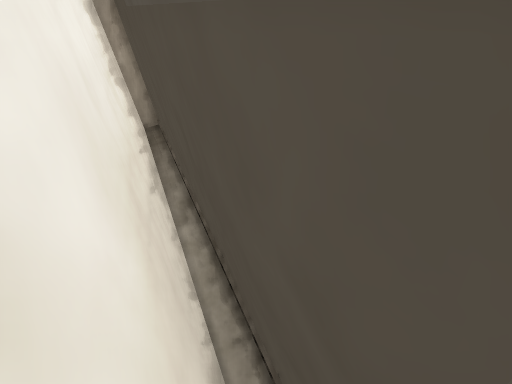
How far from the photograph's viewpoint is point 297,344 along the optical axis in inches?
20.03

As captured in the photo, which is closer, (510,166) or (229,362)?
(510,166)

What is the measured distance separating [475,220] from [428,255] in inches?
1.37

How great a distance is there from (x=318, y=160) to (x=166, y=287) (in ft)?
1.902

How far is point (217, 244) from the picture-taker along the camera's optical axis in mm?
1589

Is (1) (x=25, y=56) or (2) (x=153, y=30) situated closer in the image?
(1) (x=25, y=56)

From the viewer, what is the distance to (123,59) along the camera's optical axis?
10.453 feet

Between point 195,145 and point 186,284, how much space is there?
62.3 cm

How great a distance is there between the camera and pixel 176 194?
2342mm

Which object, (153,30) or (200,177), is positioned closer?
(153,30)

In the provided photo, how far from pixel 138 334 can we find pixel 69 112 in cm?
32.4

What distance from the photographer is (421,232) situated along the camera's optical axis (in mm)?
135

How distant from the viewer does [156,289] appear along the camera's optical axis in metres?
0.541

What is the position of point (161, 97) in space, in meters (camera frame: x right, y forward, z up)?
(-0.501, 1.503, 0.501)

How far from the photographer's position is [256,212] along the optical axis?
17.12 inches

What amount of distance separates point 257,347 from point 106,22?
3.382m

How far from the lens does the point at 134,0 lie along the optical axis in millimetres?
988

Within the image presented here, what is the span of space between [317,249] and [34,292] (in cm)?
21.3

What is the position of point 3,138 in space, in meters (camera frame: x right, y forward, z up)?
(-0.186, 0.208, 0.039)

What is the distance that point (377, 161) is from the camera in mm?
146

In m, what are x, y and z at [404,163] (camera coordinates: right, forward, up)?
(0.068, 0.130, 0.013)

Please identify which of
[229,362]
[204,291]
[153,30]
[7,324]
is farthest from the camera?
[204,291]

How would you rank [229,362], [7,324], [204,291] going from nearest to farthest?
[7,324] < [229,362] < [204,291]
